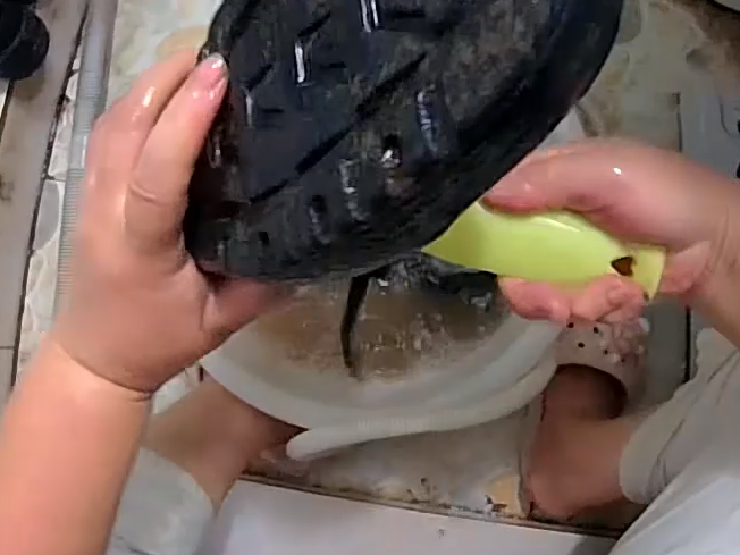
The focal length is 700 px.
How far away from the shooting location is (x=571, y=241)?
0.894ft

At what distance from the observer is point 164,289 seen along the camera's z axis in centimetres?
23.0

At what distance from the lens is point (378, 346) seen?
598 mm

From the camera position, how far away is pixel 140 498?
38.1cm

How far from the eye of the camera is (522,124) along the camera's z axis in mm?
142

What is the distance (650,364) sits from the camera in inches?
23.94

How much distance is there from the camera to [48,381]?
10.01 inches
